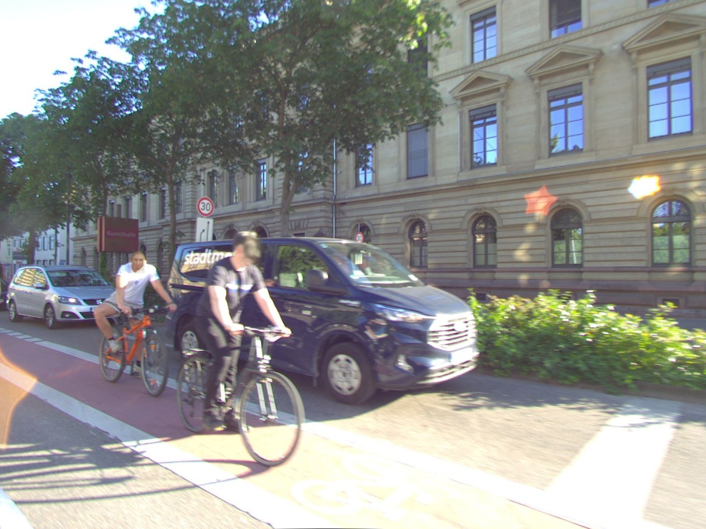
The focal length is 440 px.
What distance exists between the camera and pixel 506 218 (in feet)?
65.2

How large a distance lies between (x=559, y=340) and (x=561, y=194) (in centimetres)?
1417

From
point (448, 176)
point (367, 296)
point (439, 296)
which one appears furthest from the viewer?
point (448, 176)

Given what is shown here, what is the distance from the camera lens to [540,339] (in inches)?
256

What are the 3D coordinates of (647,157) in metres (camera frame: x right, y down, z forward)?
(10.67, -3.80, 16.60)

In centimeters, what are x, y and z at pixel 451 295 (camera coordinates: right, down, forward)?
(122, 38, 556)

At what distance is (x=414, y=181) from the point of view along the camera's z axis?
22.7m

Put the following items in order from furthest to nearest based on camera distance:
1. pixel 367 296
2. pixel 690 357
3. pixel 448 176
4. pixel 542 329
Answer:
pixel 448 176 → pixel 542 329 → pixel 690 357 → pixel 367 296

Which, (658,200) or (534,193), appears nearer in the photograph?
(658,200)

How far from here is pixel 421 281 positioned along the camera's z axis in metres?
6.23

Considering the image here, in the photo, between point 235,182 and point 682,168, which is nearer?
point 682,168

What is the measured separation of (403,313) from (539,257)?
15945mm

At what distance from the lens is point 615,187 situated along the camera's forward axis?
1737 centimetres

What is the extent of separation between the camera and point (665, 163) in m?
16.5

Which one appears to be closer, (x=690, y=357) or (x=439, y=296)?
(x=439, y=296)

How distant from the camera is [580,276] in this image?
60.2 ft

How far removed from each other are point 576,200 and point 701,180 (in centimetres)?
387

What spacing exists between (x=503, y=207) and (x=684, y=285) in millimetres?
7023

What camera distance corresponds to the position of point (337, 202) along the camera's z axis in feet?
83.4

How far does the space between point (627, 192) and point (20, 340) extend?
19883 mm

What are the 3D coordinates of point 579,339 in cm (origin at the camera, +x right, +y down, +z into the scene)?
(304, 98, 610)

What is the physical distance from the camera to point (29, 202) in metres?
22.3

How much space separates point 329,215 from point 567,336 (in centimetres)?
2004
